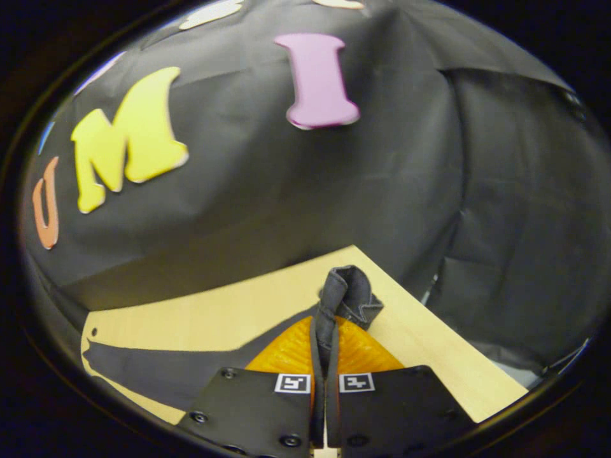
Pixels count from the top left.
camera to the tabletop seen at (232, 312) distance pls It's 41.2 centimeters away.
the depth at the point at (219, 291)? It's about 48.8 centimeters away.
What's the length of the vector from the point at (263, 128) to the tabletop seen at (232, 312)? Around 44.7 centimeters, point to point.
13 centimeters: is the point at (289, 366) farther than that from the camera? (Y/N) N
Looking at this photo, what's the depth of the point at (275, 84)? Roughly 33.0 centimeters from the viewpoint.
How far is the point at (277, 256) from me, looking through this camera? Around 51.4 centimeters.
